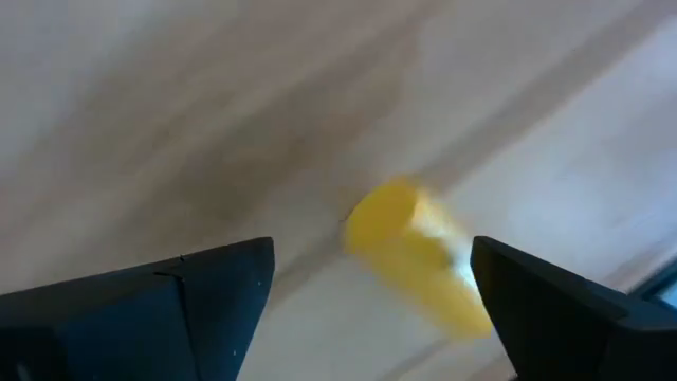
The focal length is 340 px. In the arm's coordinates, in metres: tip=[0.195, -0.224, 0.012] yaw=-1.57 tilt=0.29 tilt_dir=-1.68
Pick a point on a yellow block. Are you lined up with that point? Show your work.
Yellow block: pixel (386, 221)
Spot straight below the gripper: (358, 232)
Gap right in the image ≈ 0.009 m
Gap up in the image ≈ 0.004 m
Image right, in the arm's axes = (cos(yaw), sin(yaw)) = (cos(-1.57), sin(-1.57)) = (0.001, -1.000)
Image up, in the arm's axes = (-sin(yaw), cos(yaw)) = (1.000, 0.001)
Move = gap right × image right + gap up × image up = 0.009 × (0.001, -1.000) + 0.004 × (1.000, 0.001) = (0.004, -0.009) m
New position = tip + move = (0.195, -0.224) + (0.004, -0.009) = (0.199, -0.233) m
Length of the move = √(0.004² + (-0.009)²) = 0.010 m
Lined up (within 0.02 m)? 0.010 < 0.02, so yes
